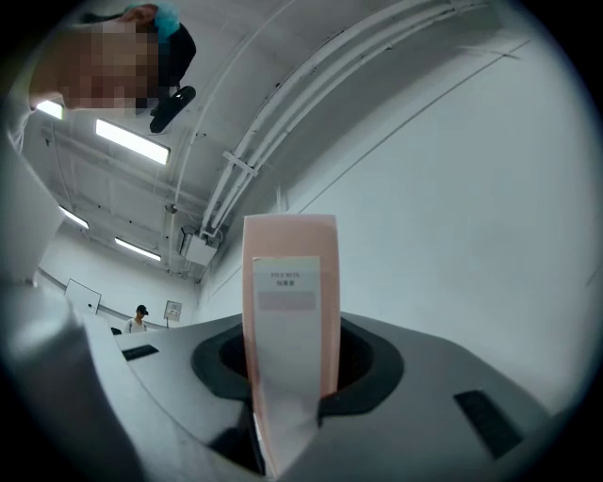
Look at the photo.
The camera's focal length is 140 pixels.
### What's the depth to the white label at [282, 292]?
Maybe 6.8 cm.

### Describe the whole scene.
A fisheye view shows a pale pink, box-like item with a whitish label standing upright at a dark opening in a grey device. Behind it is a large room with white walls, ceiling pipes and bright rectangular lights. A person with a blurred face leans in at the upper left, and another person in a dark cap is farther back.

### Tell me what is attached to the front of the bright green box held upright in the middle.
The box is pink, not green; a pale label is on it.

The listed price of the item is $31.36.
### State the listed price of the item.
The listed price of the item is $31.36.

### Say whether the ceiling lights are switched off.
No, they are on.

